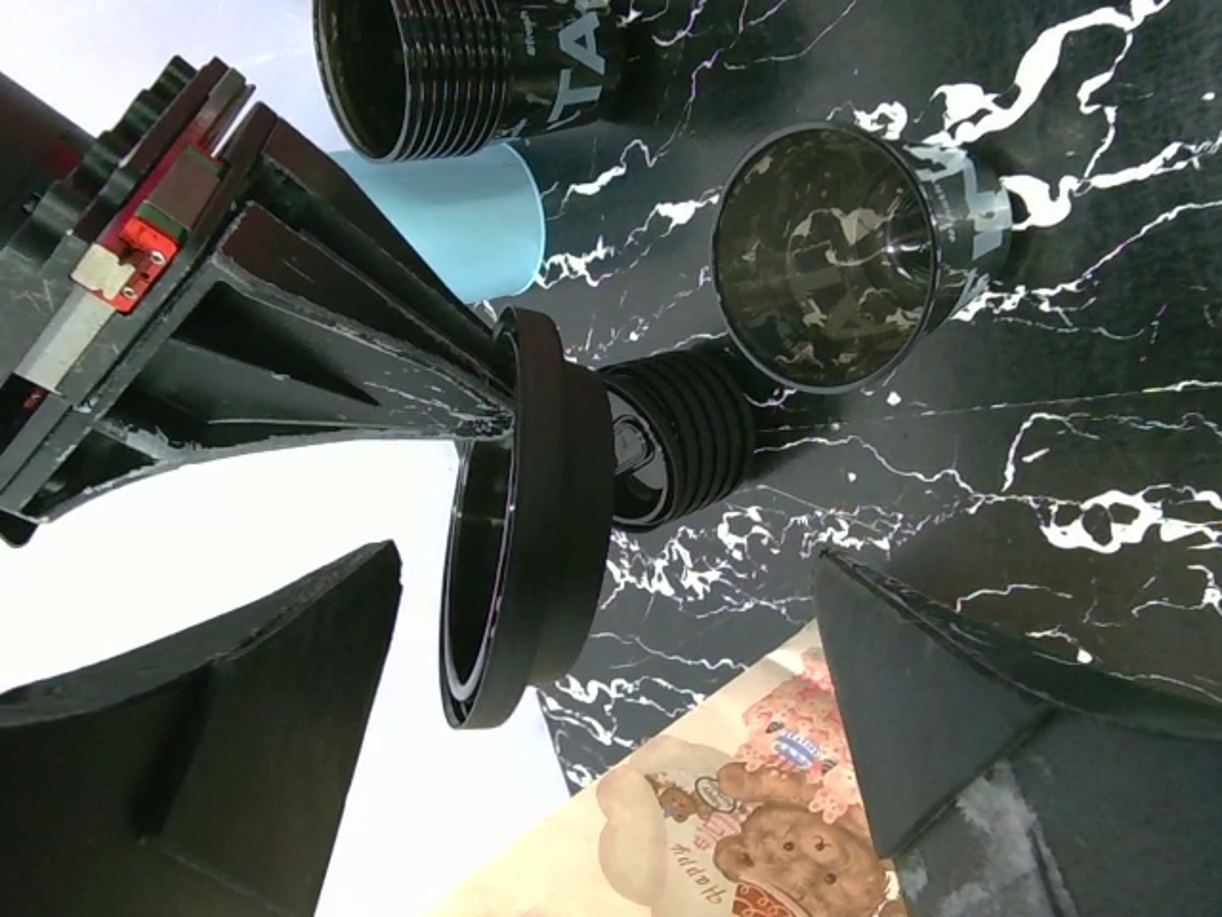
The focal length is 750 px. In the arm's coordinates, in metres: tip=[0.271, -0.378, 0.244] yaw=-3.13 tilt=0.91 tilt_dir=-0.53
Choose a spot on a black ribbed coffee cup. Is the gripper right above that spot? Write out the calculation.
Black ribbed coffee cup: pixel (426, 77)
Spot straight below the gripper: (604, 562)
Error right in the image ≈ -0.219 m
Error up in the image ≈ 0.094 m
Image right, in the arm's axes = (cos(yaw), sin(yaw)) = (cos(-3.13), sin(-3.13)) = (-1.000, -0.012)
Image up, in the arm's axes = (-sin(yaw), cos(yaw)) = (0.012, -1.000)
Move = error right * image right + error up * image up = -0.219 * (-1.000, -0.012) + 0.094 * (0.012, -1.000) = (0.220, -0.091) m
Target = tip + move = (0.271, -0.378) + (0.220, -0.091) = (0.491, -0.469) m
Length of the move = sqrt(0.220^2 + (-0.091)^2) = 0.238 m
Lined up (within 0.02 m)? 0.238 >= 0.02, so no
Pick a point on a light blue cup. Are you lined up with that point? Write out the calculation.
Light blue cup: pixel (468, 211)
Spot straight below the gripper: (604, 562)
Error right in the image ≈ -0.323 m
Error up in the image ≈ 0.024 m
Image right, in the arm's axes = (cos(yaw), sin(yaw)) = (cos(-3.13), sin(-3.13)) = (-1.000, -0.012)
Image up, in the arm's axes = (-sin(yaw), cos(yaw)) = (0.012, -1.000)
Move = error right * image right + error up * image up = -0.323 * (-1.000, -0.012) + 0.024 * (0.012, -1.000) = (0.323, -0.020) m
Target = tip + move = (0.271, -0.378) + (0.323, -0.020) = (0.594, -0.398) m
Length of the move = sqrt(0.323^2 + (-0.020)^2) = 0.324 m
Lined up (within 0.02 m)? 0.324 >= 0.02, so no
